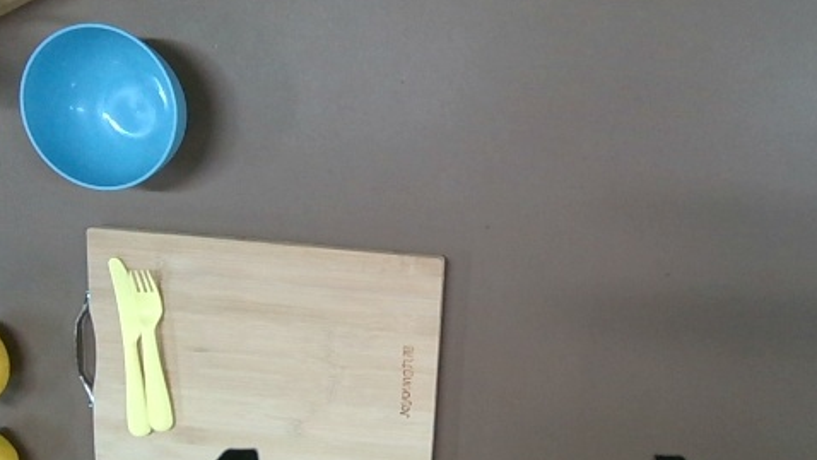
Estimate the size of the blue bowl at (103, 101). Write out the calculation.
Physical size ≈ 13.0 cm
Edge pixels: (45, 162), (154, 53)
Apparent size = √((154 - 45)² + (162 - 53)²) = 154 px
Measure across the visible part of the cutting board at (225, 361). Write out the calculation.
Physical size ≈ 32.2 cm
Edge pixels: (96, 351), (435, 379)
Apparent size = √((435 - 96)² + (379 - 351)²) = 340 px
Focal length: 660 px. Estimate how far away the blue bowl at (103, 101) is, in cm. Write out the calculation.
Distance from the camera = focal length × physical size / apparent size = 660 × 13.0 / 154 = 55.7 cm
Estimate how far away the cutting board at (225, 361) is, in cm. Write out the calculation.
Distance from the camera = focal length × physical size / apparent size = 660 × 32.2 / 340 = 62.5 cm
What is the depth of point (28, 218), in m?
0.614
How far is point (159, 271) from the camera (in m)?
0.603
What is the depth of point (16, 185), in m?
0.609
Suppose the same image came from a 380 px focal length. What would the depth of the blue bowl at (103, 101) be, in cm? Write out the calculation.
Distance from the camera = focal length × physical size / apparent size = 380 × 13.0 / 154 = 32.1 cm
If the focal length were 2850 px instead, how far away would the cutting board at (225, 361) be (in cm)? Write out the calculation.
Distance from the camera = focal length × physical size / apparent size = 2850 × 32.2 / 340 = 269.9 cm
